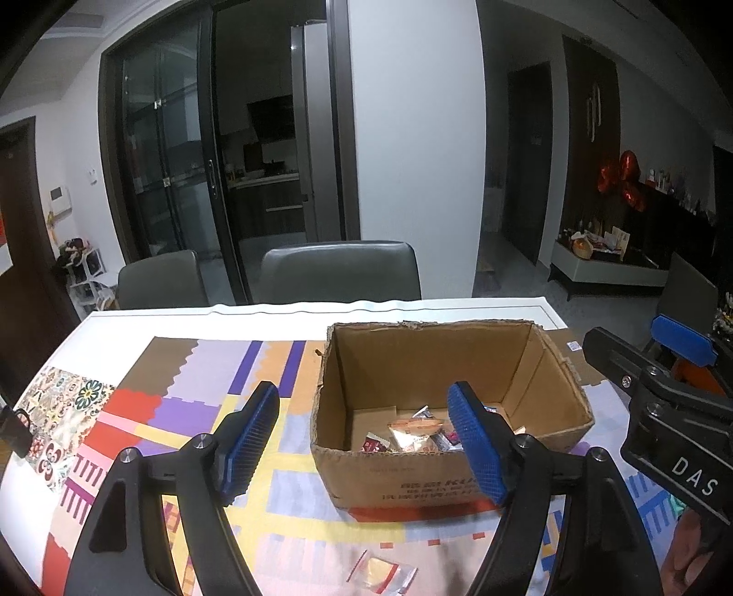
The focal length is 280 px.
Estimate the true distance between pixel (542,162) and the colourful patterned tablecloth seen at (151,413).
3.04 m

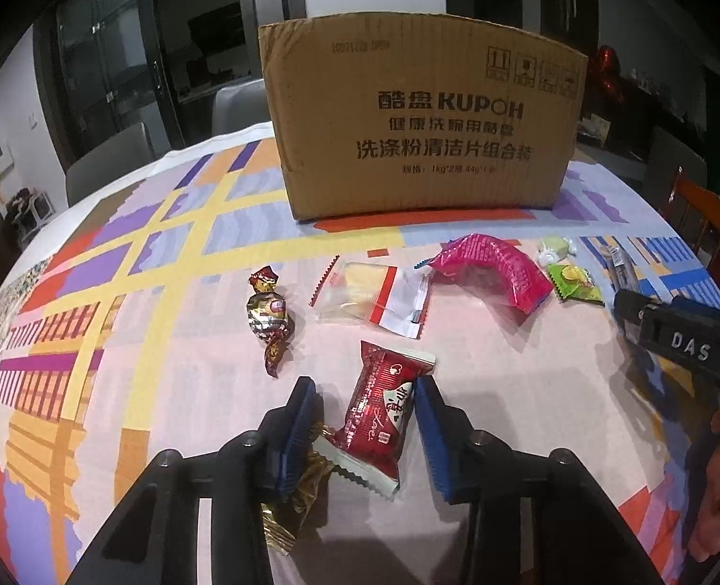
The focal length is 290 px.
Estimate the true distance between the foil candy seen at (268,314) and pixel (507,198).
0.20 m

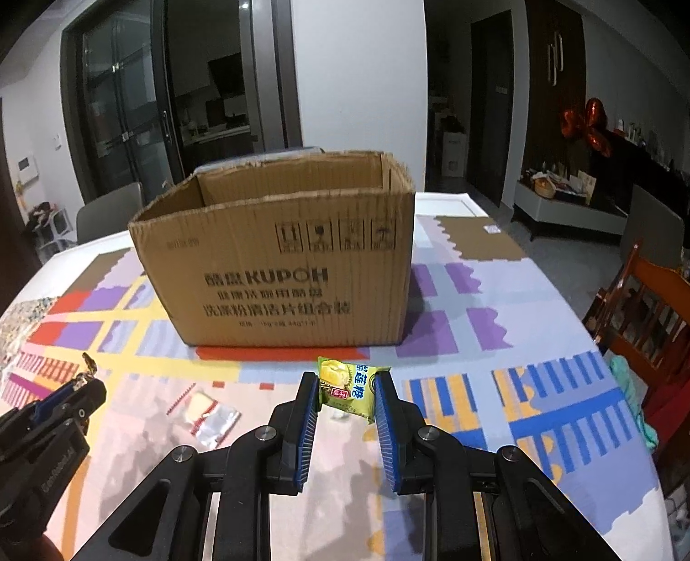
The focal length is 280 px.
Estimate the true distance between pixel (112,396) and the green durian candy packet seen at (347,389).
0.28 m

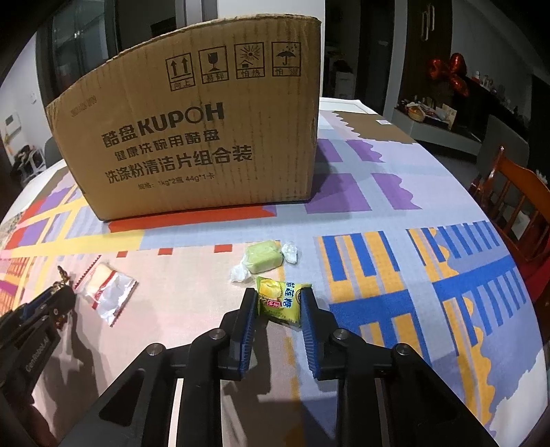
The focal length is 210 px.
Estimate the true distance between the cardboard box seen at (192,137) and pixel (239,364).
0.13 m

